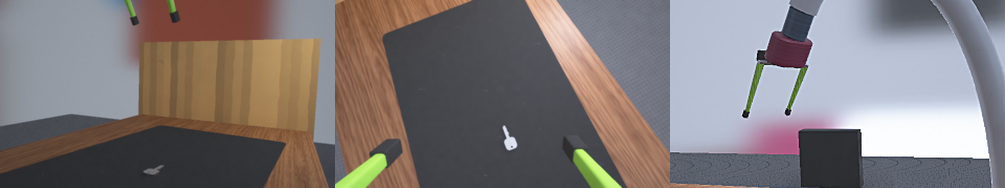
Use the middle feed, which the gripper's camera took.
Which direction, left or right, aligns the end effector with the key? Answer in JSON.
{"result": "right"}

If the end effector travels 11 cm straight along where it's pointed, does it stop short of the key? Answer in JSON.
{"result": true}

